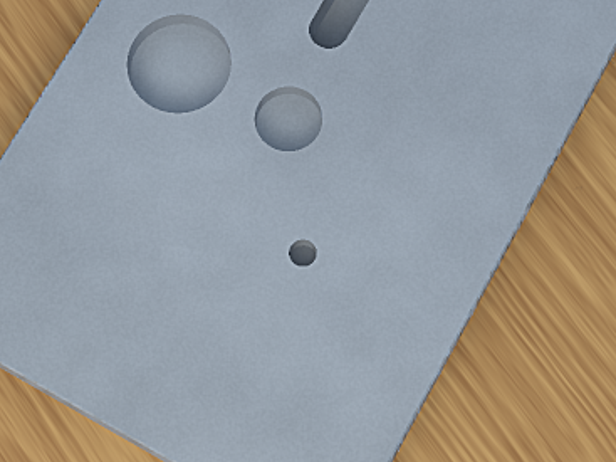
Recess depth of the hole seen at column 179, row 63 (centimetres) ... 0.7
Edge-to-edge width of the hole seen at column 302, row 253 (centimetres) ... 0.7
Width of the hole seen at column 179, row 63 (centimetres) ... 2.6
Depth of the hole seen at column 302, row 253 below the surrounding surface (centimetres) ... 0.6
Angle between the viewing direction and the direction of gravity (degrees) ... 14
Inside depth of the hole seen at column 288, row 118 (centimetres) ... 0.6
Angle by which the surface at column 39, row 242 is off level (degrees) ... 0
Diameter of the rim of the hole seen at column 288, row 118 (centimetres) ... 1.6
